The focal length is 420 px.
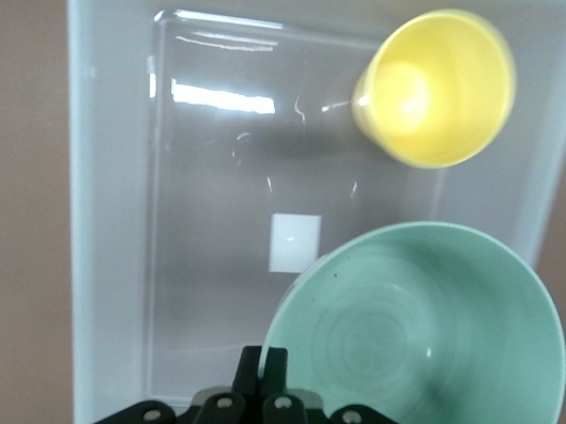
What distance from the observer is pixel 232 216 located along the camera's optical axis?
31.0cm

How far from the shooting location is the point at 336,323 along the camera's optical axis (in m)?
0.199

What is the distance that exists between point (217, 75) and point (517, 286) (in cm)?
22.6

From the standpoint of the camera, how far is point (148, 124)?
29.3cm

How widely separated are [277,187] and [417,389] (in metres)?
0.166

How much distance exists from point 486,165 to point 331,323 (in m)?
0.193

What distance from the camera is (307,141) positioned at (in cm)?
30.2

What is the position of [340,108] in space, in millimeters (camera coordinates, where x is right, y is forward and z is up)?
(41, 299, 74)

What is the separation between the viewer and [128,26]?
26.0 centimetres

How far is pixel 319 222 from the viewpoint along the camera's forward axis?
0.314m

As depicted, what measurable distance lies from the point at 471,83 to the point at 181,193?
20.5 cm

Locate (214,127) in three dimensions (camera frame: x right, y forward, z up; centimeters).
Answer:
(-4.8, 29.7, 6.0)

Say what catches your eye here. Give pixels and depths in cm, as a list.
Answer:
- bowl (431,348): 20.3 cm
- small white label (294,242): 31.6 cm
- cup (437,85): 28.2 cm

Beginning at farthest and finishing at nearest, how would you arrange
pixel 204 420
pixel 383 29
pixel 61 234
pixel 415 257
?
pixel 61 234, pixel 383 29, pixel 415 257, pixel 204 420

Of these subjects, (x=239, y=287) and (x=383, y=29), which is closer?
(x=383, y=29)

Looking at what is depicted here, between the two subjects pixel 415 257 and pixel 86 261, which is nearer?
pixel 415 257

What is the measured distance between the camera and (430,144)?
26.2 cm

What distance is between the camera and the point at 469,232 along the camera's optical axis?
151 millimetres
